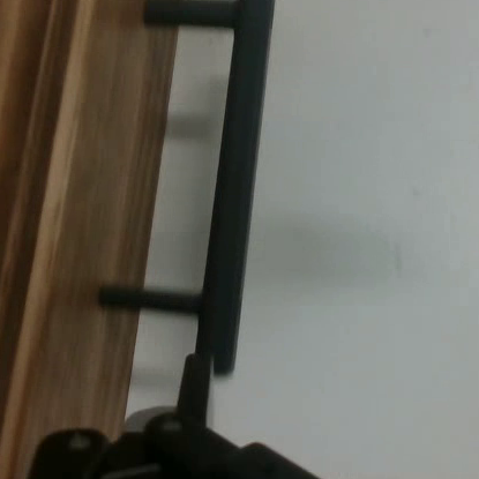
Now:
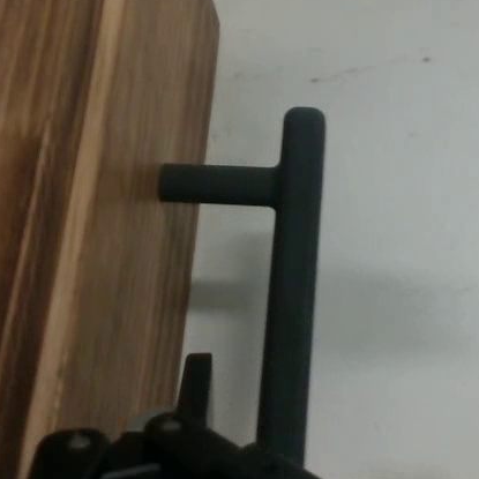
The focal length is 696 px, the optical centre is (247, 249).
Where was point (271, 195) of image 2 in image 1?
[232, 22]
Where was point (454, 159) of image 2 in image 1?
[382, 17]
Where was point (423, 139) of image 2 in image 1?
[358, 0]
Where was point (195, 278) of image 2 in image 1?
[169, 113]
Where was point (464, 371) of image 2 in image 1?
[380, 180]
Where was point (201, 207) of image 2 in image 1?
[174, 55]
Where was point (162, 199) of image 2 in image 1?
[144, 24]
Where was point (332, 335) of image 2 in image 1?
[279, 156]
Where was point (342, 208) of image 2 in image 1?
[291, 56]
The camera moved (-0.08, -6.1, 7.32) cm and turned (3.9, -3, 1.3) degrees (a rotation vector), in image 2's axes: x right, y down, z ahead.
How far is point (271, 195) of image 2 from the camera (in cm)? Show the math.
Match in image 1: (232, 22)
Lens distortion: small
Corrected for the turn = (232, 22) rotated by (-3.9, 3, -1.3) degrees = (264, 73)
Disparity in y = 73 − 195 = -122 px
Pixels from centre = 73 − 249 = -176 px
Depth = (focal length × move down − pixels from centre × move ahead) ÷ disparity = (696 × (-6.1) − (-176) × 7.32) ÷ (-122) = (-4245.6 − (-1288.32)) ÷ (-122) = -2957.28 ÷ (-122) = 24.2 cm
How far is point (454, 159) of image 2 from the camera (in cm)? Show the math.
Match in image 1: (382, 17)
Lens distortion: small
Corrected for the turn = (382, 17) rotated by (-3.9, 3, -1.3) degrees = (412, 63)
Disparity in y = 63 − 159 = -96 px
Pixels from centre = 63 − 249 = -186 px
Depth = (focal length × move down − pixels from centre × move ahead) ÷ disparity = (696 × (-6.1) − (-186) × 7.32) ÷ (-96) = (-4245.6 − (-1361.52)) ÷ (-96) = -2884.08 ÷ (-96) = 30.0 cm
